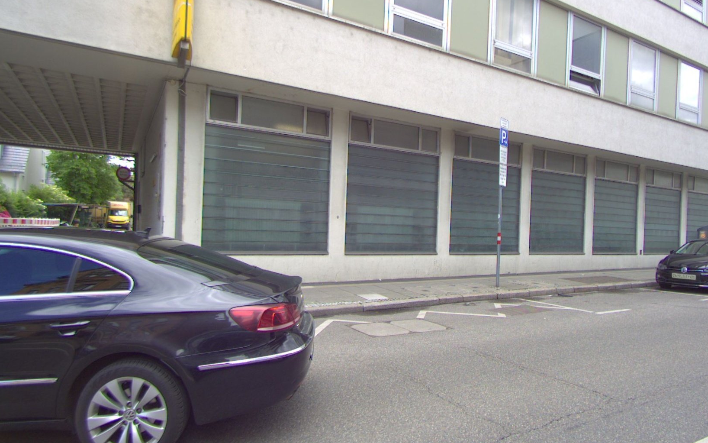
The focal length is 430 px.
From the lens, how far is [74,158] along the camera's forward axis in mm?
38549

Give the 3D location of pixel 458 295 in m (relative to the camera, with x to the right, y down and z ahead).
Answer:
(2.24, 1.53, 9.11)

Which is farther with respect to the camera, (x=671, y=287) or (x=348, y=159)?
(x=671, y=287)

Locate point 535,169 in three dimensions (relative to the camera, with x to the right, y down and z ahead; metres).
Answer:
(5.97, -1.66, 14.11)

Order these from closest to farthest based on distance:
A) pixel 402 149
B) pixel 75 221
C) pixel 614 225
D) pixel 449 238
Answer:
1. pixel 402 149
2. pixel 449 238
3. pixel 614 225
4. pixel 75 221

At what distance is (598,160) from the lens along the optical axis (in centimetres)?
1594

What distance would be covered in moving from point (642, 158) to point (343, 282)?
1356 cm

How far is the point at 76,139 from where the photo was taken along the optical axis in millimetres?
16781

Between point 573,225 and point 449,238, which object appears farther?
point 573,225

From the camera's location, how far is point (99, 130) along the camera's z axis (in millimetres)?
14484

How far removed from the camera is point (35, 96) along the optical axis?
34.4 feet

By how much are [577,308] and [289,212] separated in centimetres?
632

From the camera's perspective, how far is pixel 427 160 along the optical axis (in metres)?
12.0

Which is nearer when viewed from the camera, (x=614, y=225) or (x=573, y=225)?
(x=573, y=225)

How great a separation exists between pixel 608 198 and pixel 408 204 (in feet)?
30.9

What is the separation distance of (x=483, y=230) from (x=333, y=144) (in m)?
5.56

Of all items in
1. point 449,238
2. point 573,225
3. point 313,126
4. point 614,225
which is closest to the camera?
point 313,126

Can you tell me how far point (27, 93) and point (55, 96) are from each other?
0.57 metres

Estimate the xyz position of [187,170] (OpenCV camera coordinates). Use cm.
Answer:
(-340, -100, 868)

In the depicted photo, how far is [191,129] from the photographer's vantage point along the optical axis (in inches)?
343

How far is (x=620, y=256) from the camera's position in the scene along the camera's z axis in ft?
54.2

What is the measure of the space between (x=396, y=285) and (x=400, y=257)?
1979 millimetres

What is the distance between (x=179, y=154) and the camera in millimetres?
8579
